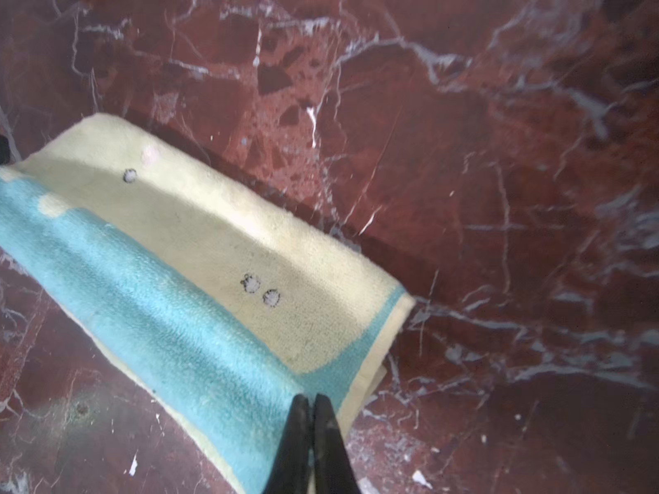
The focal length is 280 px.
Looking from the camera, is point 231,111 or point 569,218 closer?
point 569,218

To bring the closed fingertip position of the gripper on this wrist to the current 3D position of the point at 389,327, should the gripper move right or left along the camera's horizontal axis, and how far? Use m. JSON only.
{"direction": "right", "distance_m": 0.036}

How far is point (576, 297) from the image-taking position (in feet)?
0.474

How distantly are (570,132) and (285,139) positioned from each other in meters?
0.159

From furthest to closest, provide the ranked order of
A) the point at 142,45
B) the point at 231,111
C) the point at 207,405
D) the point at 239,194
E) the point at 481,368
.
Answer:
the point at 142,45 → the point at 231,111 → the point at 239,194 → the point at 481,368 → the point at 207,405

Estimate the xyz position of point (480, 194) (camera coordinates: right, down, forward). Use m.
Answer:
(0.081, -0.027, 0.160)

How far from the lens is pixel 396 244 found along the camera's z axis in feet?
0.535

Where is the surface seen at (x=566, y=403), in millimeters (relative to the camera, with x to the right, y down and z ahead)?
(109, 68, 138)

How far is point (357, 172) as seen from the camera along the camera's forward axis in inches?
6.86

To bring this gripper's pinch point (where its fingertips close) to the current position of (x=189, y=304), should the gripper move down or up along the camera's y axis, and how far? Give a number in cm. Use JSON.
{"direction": "up", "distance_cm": 2.7}

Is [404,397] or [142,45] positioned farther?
[142,45]

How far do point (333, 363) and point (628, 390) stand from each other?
0.433 feet

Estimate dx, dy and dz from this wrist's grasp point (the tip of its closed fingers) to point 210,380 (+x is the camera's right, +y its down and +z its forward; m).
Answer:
(-0.039, -0.001, 0.013)

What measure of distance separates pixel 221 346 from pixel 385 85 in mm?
170

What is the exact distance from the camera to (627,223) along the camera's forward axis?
0.146m

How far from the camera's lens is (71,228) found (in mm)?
133

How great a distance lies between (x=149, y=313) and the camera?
0.390 ft

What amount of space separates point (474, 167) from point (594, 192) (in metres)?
0.055

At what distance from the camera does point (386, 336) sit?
0.131m

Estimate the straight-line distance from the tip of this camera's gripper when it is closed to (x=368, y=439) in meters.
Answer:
0.077

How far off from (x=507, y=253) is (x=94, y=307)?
20.4cm

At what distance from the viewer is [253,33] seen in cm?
20.7

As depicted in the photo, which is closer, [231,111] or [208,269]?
[208,269]

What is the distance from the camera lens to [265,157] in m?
0.188

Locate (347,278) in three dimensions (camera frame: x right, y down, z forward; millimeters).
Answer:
(8, 16, 145)

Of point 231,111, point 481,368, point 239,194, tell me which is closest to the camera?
point 481,368

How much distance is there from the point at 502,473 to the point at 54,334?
30.2cm
